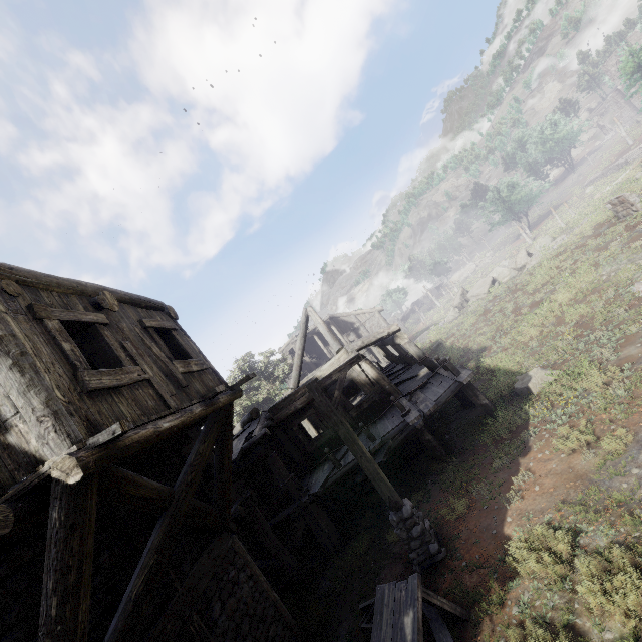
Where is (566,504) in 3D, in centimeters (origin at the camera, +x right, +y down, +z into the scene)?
(456, 340, 597)

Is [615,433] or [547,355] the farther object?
[547,355]

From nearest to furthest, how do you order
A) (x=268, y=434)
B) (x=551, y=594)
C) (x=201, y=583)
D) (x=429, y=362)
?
(x=551, y=594) → (x=201, y=583) → (x=268, y=434) → (x=429, y=362)

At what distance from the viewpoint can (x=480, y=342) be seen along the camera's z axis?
18.4m

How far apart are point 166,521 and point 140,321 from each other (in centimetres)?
375

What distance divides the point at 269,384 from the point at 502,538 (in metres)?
24.5

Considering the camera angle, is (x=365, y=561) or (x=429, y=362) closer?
(x=365, y=561)

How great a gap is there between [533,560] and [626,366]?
5.76 metres

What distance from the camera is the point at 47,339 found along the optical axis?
424 cm

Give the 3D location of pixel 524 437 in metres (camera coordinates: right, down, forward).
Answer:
(5.36, 3.08, 8.47)

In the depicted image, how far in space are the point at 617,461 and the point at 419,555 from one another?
172 inches

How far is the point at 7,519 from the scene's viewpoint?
11.3 feet

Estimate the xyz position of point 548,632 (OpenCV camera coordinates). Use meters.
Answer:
(3.13, 4.29, 4.42)

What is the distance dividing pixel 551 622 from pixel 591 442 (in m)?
3.71

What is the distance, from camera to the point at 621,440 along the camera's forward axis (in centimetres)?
622

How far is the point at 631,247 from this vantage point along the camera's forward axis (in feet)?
44.1

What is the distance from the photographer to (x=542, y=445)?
7867 millimetres

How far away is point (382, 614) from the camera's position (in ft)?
19.2

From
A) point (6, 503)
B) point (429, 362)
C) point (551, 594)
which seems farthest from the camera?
point (429, 362)

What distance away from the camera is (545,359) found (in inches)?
463

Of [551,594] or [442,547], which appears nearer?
[551,594]

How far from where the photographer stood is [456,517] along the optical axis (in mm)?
7793

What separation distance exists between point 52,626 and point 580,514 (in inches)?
301
